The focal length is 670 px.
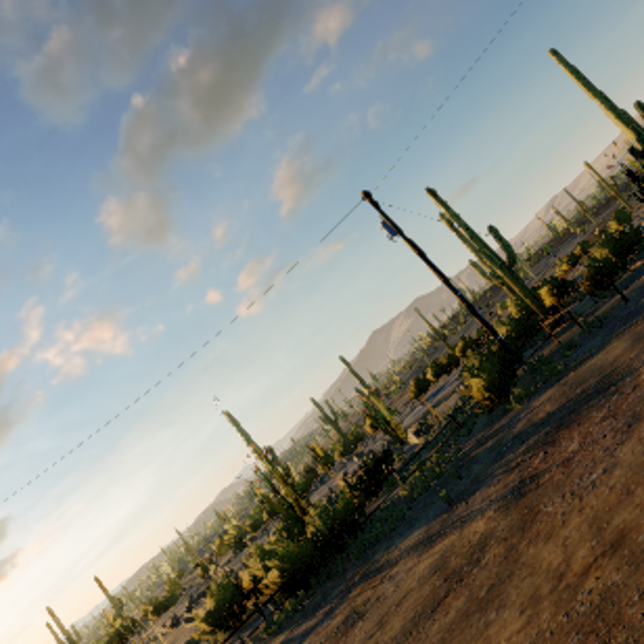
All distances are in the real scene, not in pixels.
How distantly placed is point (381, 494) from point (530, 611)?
1830 cm

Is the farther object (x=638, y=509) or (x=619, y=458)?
(x=619, y=458)

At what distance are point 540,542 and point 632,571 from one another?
2.72 metres

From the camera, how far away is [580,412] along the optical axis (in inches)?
526

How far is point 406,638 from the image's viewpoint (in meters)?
10.1

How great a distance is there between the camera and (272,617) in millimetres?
20574

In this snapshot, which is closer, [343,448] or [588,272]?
[588,272]

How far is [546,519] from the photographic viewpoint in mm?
9509

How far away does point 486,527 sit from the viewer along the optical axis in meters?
11.6

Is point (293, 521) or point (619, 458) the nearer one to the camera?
point (619, 458)

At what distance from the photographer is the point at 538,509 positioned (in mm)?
10177

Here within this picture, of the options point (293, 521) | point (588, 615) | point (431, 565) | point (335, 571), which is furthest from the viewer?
point (293, 521)

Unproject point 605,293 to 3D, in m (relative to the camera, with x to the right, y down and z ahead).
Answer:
(10.75, -1.12, 24.44)

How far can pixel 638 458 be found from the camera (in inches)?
334

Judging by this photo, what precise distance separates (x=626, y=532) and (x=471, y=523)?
562 cm

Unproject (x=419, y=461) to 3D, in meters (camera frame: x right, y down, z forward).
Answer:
(3.42, 4.58, 23.13)

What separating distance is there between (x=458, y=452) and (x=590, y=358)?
194 inches

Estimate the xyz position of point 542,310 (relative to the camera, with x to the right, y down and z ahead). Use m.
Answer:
(11.03, -0.67, 32.43)

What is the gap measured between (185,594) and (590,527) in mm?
74888

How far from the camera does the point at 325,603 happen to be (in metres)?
16.9

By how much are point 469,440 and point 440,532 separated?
25.5 ft

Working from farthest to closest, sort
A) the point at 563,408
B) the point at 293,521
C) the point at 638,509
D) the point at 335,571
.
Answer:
the point at 293,521
the point at 335,571
the point at 563,408
the point at 638,509

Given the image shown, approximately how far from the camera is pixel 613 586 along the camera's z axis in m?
6.36
